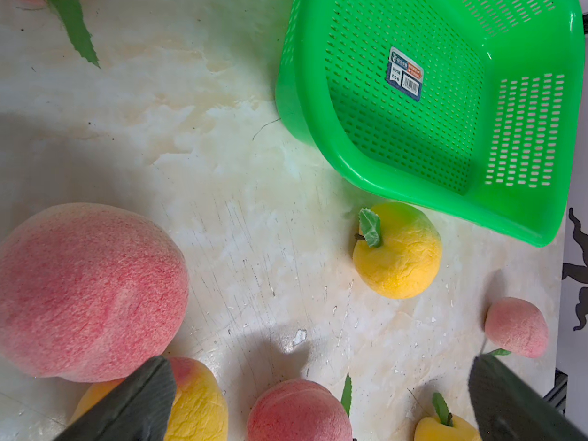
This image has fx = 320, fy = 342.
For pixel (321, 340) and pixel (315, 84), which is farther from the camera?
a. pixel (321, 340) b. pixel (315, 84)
a.
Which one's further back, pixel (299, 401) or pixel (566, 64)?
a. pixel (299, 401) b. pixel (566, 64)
b.
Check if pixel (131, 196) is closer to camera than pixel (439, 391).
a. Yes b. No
a.
